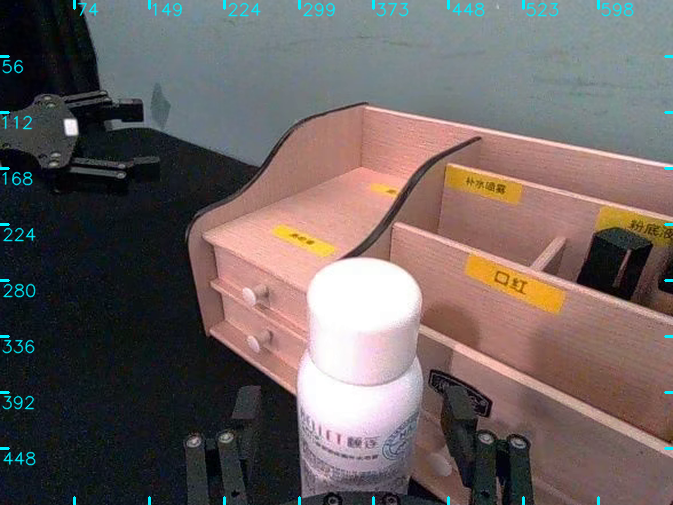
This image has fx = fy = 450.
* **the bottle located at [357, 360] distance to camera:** 132 mm
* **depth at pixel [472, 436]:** 142 mm
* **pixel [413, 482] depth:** 242 mm
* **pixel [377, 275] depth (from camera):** 143 mm
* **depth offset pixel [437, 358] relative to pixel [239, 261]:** -81 mm
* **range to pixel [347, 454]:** 146 mm
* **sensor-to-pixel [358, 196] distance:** 354 mm
